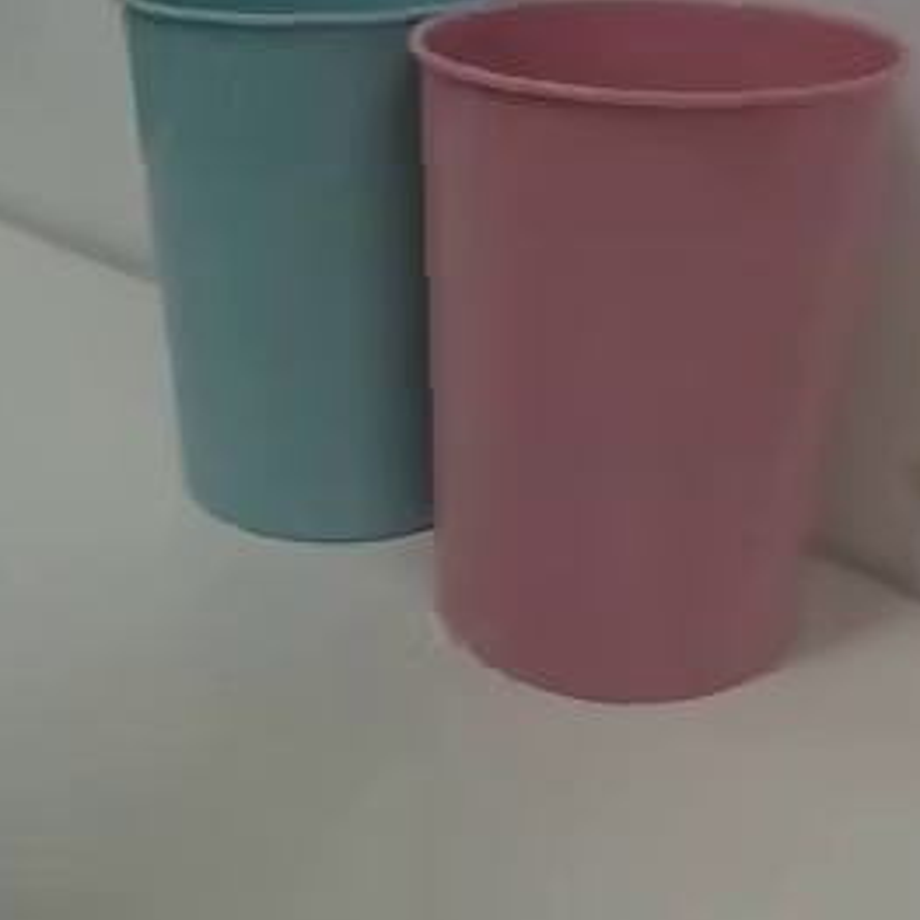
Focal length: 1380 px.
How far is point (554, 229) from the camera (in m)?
0.427
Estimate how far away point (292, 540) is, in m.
0.618
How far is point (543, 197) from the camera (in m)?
0.423
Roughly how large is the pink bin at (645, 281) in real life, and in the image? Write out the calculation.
Real size ≈ 26.6 cm
Opposite edges: (659, 1), (659, 697)
Size in pixels = 697 - 1 = 696 px
